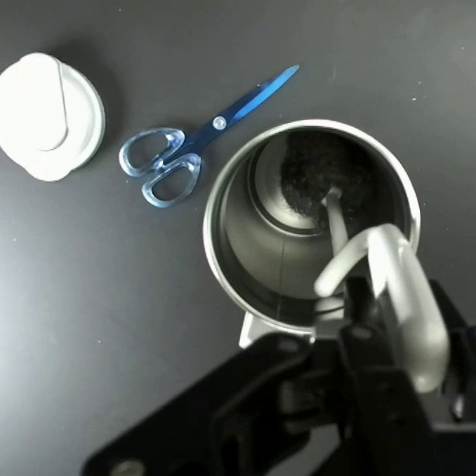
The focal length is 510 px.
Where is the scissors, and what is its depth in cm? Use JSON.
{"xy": [178, 156], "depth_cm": 41.9}
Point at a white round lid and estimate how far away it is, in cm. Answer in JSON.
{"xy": [44, 107], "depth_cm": 39.9}
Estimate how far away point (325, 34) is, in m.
0.402
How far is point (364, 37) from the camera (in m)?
0.402
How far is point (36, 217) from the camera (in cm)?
43.7
